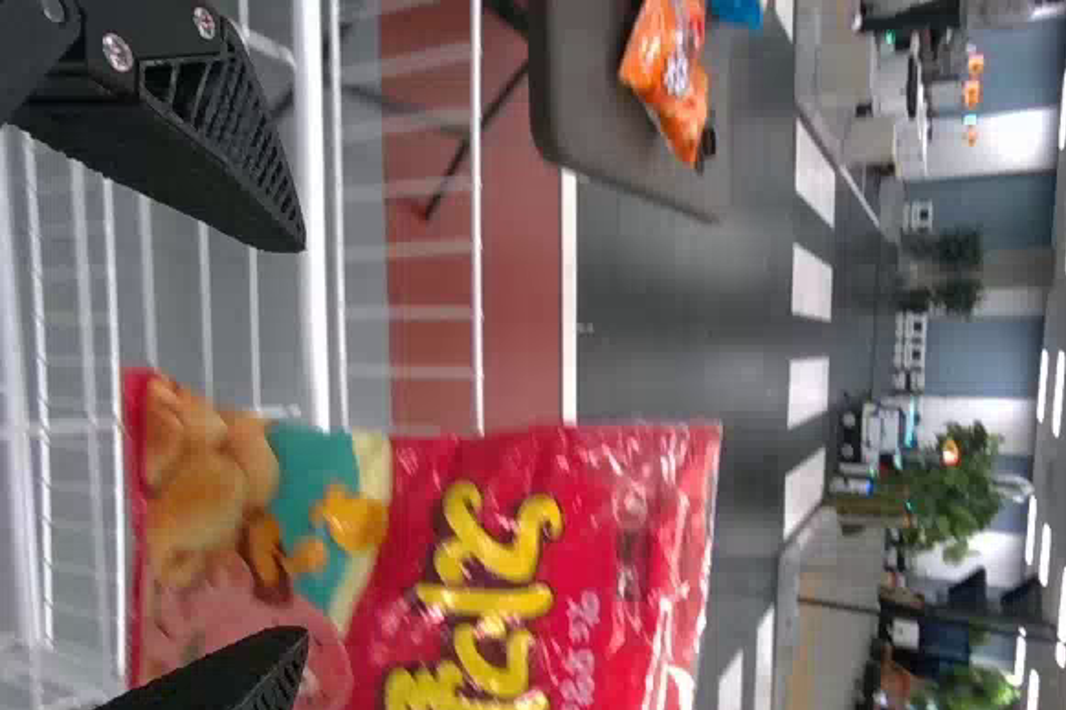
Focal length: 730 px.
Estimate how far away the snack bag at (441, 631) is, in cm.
26.2
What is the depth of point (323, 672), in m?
0.245
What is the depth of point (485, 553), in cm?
24.5
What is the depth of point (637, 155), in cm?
108.6
